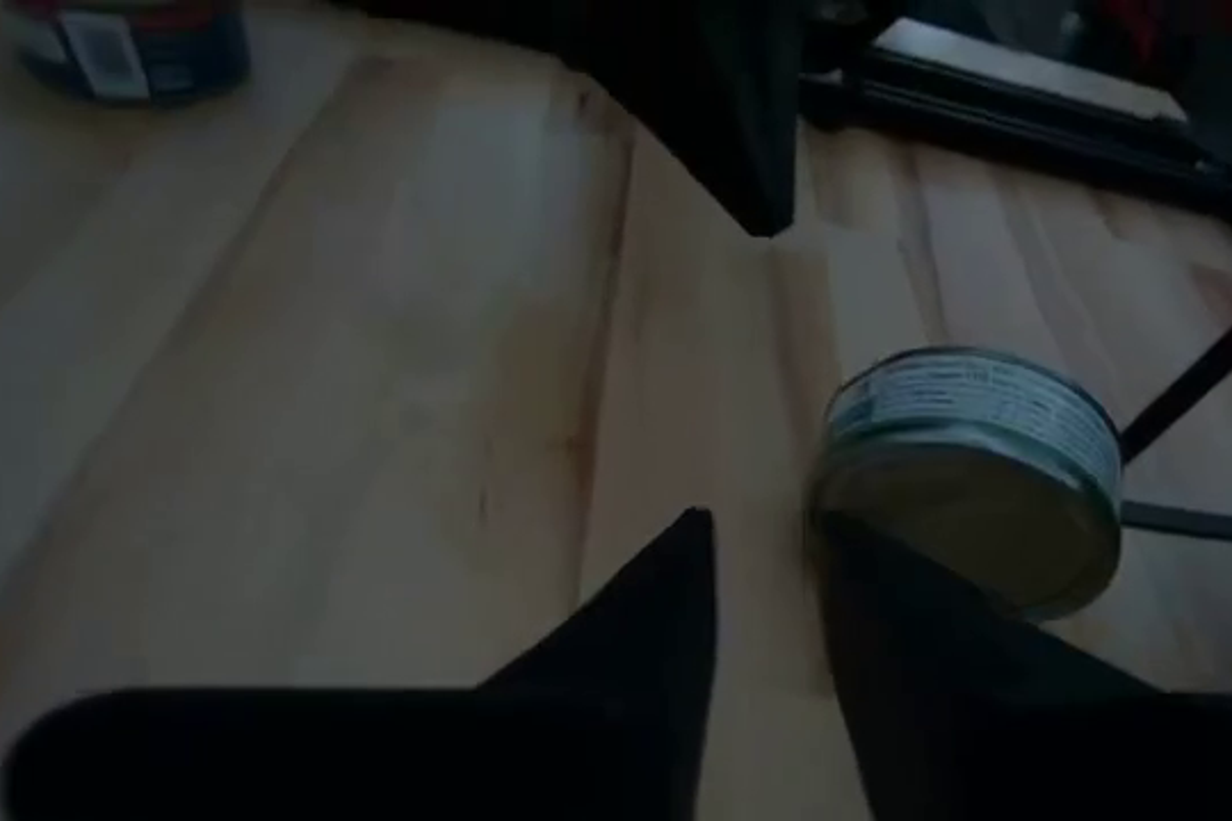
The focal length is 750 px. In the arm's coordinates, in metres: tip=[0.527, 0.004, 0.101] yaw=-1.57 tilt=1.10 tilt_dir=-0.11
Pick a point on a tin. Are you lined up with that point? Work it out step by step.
Tin: pixel (968, 466)
Where the gripper would land if lowered vertically: (649, 762)
Error right in the picture ~ 0.063 m
Error up in the picture ~ 0.051 m
Picture right, in the arm's axes = (cos(yaw), sin(yaw)) = (cos(-1.57), sin(-1.57)) = (0.001, -1.000)
Picture up, in the arm's axes = (-sin(yaw), cos(yaw)) = (1.000, 0.001)
Move = error right * picture right + error up * picture up = 0.063 * (0.001, -1.000) + 0.051 * (1.000, 0.001) = (0.051, -0.063) m
Target = tip + move = (0.527, 0.004) + (0.051, -0.063) = (0.578, -0.059) m
Length of the move = sqrt(0.051**2 + (-0.063)**2) = 0.081 m
Lined up (within 0.02 m)? 0.081 >= 0.02, so no
